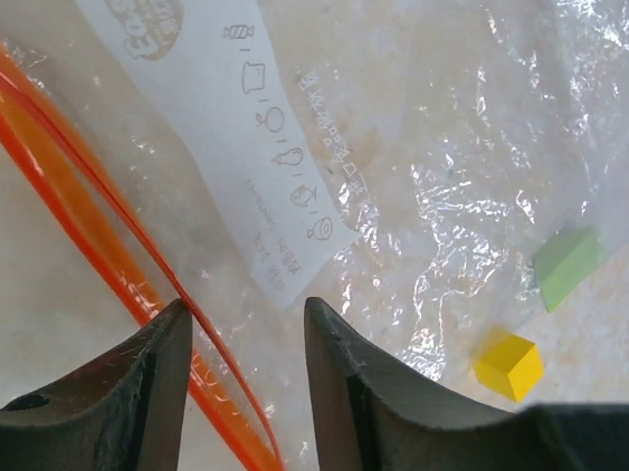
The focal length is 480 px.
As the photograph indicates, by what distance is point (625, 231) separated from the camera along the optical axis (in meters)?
0.361

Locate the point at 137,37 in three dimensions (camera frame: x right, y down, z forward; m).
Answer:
(-0.057, -0.063, 0.149)

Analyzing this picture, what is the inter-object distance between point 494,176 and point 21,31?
22.5cm

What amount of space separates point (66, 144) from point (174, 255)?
5.2 centimetres

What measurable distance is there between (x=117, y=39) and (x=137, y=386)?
11.4cm

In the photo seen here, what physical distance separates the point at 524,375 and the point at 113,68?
26.0cm

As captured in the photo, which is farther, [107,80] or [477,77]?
[477,77]

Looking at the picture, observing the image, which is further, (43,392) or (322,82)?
(322,82)

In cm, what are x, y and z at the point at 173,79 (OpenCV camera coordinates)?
(-4.8, -5.3, 15.9)

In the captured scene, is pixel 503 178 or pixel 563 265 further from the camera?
pixel 563 265

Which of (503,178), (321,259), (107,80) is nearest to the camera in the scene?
(107,80)

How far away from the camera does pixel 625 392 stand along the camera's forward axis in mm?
417

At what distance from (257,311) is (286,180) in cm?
5.5

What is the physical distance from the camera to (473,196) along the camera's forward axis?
259 mm

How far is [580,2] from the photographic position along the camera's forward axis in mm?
279

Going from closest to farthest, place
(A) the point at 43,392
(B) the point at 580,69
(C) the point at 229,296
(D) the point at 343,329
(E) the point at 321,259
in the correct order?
(A) the point at 43,392, (D) the point at 343,329, (C) the point at 229,296, (E) the point at 321,259, (B) the point at 580,69

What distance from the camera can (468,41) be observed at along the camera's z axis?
0.235 metres

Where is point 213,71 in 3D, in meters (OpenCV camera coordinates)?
(-0.035, -0.057, 0.166)

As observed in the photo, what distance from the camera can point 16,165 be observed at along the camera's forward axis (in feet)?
0.445

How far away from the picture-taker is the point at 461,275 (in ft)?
0.873

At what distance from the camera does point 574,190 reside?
0.313 meters

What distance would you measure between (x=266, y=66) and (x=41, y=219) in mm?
95

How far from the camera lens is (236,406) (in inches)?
7.82
